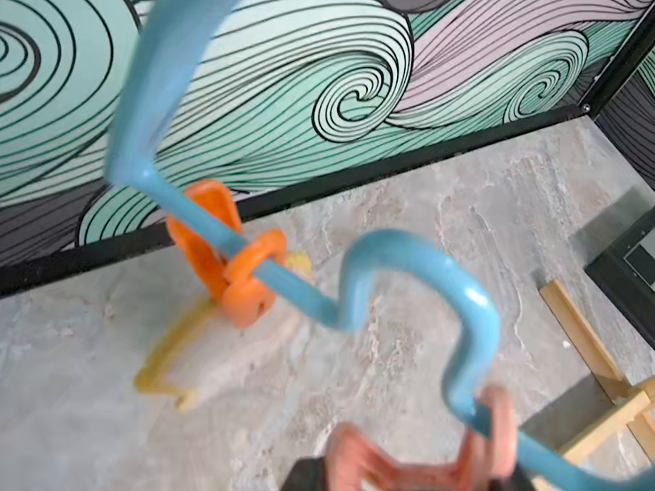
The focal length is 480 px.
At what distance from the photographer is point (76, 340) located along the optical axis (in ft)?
1.369

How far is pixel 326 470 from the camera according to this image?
0.095 m

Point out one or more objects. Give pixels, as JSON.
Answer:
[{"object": "orange clip", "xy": [246, 303]}]

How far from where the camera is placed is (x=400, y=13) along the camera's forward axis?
434mm

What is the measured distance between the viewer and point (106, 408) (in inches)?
15.60

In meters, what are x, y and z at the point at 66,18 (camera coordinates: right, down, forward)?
(-0.158, -0.133, 0.316)

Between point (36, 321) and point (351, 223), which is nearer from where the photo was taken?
point (36, 321)

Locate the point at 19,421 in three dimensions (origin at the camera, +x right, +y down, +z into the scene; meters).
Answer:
(-0.210, 0.113, 0.384)

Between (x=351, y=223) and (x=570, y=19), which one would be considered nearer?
(x=351, y=223)

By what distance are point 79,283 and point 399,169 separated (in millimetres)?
352

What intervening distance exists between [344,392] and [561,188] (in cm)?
40.7

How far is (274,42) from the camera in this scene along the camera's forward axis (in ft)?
1.309

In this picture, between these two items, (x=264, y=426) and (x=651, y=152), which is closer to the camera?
(x=264, y=426)

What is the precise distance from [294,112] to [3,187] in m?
0.234

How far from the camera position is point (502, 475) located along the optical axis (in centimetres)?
8.5

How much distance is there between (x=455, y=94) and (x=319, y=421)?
392mm

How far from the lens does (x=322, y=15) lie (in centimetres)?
39.9

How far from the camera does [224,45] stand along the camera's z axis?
1.258ft
